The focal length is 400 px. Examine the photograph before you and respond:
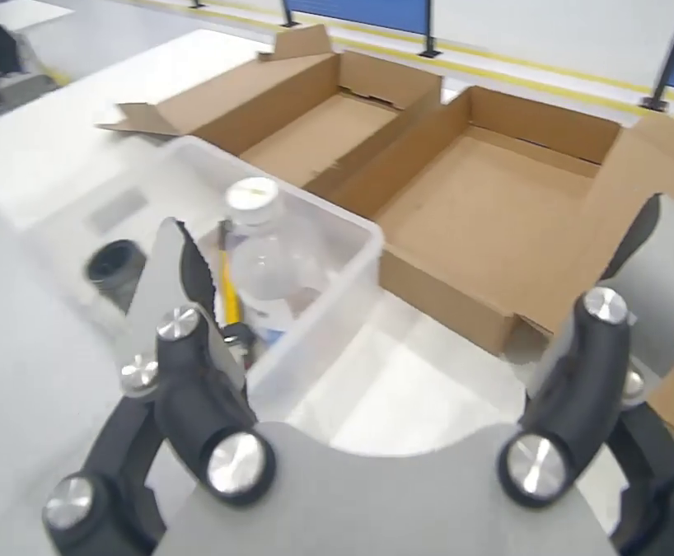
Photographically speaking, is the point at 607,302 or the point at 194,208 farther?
the point at 194,208

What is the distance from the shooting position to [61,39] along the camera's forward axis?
372.8cm

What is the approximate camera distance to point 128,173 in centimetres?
44.5

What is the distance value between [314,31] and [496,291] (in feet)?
1.869

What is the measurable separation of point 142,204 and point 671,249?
501 mm

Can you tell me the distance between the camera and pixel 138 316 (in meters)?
0.101

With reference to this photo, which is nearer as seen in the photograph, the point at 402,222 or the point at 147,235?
the point at 402,222

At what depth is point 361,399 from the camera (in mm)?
346

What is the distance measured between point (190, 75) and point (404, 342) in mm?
748

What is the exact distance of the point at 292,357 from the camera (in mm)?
309

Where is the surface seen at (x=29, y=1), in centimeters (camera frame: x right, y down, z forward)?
(-195.6, -170.2, 233.7)

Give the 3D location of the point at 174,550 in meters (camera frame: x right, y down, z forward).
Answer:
(-0.021, 0.035, 0.059)

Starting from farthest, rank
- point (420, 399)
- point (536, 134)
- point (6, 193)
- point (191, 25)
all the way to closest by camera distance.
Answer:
point (191, 25)
point (6, 193)
point (536, 134)
point (420, 399)

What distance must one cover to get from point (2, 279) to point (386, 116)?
1667mm

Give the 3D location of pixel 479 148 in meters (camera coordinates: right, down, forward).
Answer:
(0.199, -0.178, 0.514)

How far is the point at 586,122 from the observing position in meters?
0.431

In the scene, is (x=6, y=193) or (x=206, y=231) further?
(x=6, y=193)

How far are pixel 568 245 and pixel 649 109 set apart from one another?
2.222 metres

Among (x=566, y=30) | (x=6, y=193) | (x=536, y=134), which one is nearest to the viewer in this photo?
(x=536, y=134)

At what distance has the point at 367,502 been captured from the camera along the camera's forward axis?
6.0 cm

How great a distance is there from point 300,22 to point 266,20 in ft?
1.369

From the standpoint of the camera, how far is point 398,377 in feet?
1.152

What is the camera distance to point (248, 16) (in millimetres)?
3581
